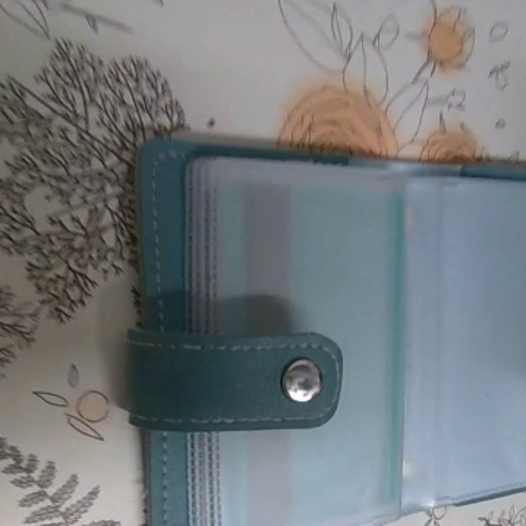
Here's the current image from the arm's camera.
* **the strap - width:** 0.8 inches
* **closest between the strap and the cloudy sleeves:** the strap
* **depth reading for the snap:** 5.0 inches
